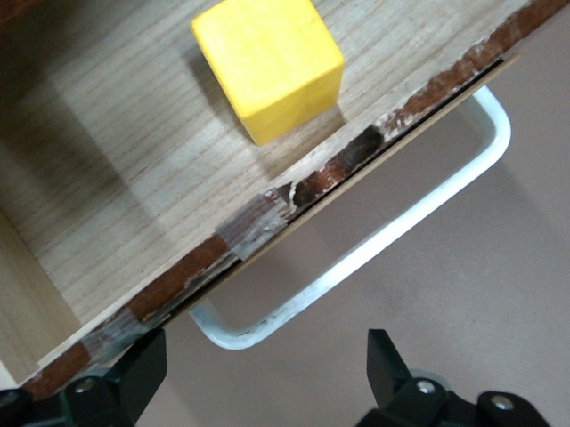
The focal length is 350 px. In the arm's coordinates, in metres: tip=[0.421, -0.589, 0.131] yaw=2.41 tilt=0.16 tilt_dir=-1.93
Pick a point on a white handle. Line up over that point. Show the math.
White handle: pixel (236, 340)
Spot straight below the gripper: (274, 327)
Offset right in the image ≈ -0.023 m
Offset up in the image ≈ -0.007 m
Image right, in the arm's axes = (cos(yaw), sin(yaw)) = (cos(2.41), sin(2.41)) = (-0.744, 0.668)
Image up, in the arm's axes = (-sin(yaw), cos(yaw)) = (-0.668, -0.744)
Move = offset right × image right + offset up × image up = -0.023 × (-0.744, 0.668) + (-0.007) × (-0.668, -0.744) = (0.022, -0.010) m
Goal = tip + move = (0.421, -0.589) + (0.022, -0.010) = (0.443, -0.599) m
Length of the move = √(0.022² + (-0.010)²) = 0.024 m
Lined up before the move (within 0.02 m)? 0.024 ≥ 0.02, so no
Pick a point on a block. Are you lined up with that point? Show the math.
Block: pixel (273, 57)
Spot straight below the gripper: (274, 327)
Offset right in the image ≈ 0.008 m
Offset up in the image ≈ 0.129 m
Image right, in the arm's axes = (cos(yaw), sin(yaw)) = (cos(2.41), sin(2.41)) = (-0.744, 0.668)
Image up, in the arm's axes = (-sin(yaw), cos(yaw)) = (-0.668, -0.744)
Move = offset right × image right + offset up × image up = 0.008 × (-0.744, 0.668) + 0.129 × (-0.668, -0.744) = (-0.092, -0.091) m
Goal = tip + move = (0.421, -0.589) + (-0.092, -0.091) = (0.329, -0.680) m
Length of the move = √((-0.092)² + (-0.091)²) = 0.129 m
Lined up (within 0.02 m)? 0.129 ≥ 0.02, so no
